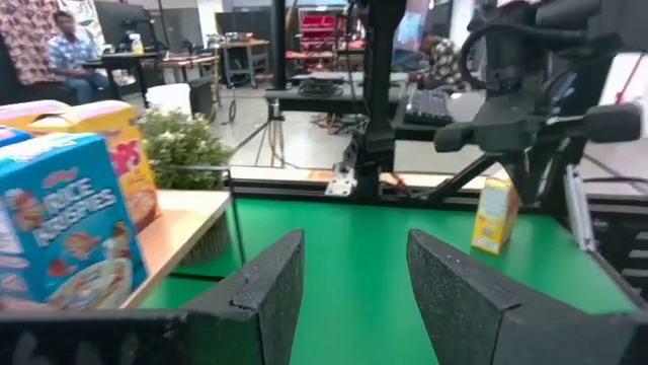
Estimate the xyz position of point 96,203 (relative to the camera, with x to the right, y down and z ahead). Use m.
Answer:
(-0.155, 0.012, 0.219)

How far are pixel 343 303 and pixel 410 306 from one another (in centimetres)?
8.7

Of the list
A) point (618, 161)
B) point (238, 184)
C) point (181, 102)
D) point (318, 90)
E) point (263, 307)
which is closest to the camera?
point (263, 307)

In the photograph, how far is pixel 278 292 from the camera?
0.072 metres

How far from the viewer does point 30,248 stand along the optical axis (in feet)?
0.592

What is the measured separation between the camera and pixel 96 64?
3482 mm

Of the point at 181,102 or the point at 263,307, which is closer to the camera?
the point at 263,307

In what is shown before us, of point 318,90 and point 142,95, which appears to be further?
point 142,95

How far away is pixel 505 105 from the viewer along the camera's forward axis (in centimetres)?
31.8

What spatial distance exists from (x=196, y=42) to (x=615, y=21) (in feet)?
17.731

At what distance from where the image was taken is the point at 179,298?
0.451 metres

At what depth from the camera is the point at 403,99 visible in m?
1.203

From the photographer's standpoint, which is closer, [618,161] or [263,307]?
[263,307]

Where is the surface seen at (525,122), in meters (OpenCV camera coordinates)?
(0.179, -0.057, 0.292)

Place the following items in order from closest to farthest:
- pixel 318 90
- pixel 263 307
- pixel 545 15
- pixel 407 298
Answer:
pixel 263 307 < pixel 545 15 < pixel 407 298 < pixel 318 90

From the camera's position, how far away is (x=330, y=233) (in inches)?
23.13

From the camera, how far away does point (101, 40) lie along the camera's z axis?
3592mm

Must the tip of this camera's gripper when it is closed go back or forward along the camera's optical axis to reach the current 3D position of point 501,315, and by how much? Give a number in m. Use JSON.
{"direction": "back", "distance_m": 0.052}

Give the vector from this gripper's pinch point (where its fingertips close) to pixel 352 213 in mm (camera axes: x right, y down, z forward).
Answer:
(41, 36, 540)

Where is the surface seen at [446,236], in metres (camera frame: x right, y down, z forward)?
(0.208, 0.090, 0.571)

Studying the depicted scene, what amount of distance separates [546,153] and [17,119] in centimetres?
50.4

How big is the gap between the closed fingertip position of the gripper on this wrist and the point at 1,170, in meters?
0.189

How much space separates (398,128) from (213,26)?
479.2cm

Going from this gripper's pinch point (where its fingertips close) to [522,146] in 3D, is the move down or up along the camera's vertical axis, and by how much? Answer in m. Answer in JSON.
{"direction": "up", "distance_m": 0.056}

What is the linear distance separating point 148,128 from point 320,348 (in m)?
0.364

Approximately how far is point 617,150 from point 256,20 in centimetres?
485.3

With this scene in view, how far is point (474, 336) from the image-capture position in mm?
66
